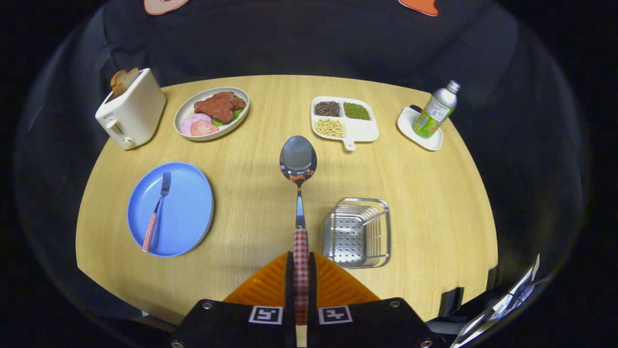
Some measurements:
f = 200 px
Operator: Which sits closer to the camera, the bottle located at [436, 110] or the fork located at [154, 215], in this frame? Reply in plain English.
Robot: The fork is in front.
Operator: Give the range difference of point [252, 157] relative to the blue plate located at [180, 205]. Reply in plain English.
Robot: My estimate is 78 millimetres.
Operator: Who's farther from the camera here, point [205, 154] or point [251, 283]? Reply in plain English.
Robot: point [205, 154]
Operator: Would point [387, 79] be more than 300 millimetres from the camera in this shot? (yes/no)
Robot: yes
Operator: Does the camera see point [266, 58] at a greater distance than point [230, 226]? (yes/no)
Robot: yes
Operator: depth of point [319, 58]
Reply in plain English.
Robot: About 551 millimetres.
